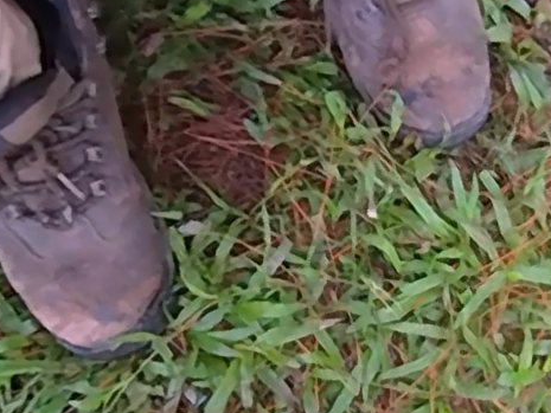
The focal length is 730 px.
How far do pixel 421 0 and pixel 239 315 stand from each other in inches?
10.13

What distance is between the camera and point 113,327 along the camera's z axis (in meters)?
0.494

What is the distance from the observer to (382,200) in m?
0.526

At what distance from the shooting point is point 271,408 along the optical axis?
48.5cm

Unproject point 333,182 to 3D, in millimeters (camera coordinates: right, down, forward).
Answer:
(45, -16, 549)

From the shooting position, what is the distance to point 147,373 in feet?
1.650

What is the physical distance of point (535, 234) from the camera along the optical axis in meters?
0.522

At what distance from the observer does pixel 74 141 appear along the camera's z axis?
0.494 metres

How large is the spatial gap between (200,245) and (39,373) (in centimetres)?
13.7

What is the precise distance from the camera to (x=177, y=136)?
597 millimetres

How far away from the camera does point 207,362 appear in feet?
1.641

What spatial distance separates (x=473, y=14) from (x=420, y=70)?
69 mm

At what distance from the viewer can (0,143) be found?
437mm

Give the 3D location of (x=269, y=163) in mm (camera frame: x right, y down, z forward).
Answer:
(-1, -30, 568)

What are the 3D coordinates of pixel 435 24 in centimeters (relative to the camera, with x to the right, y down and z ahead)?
(11.8, -13.0, 53.9)
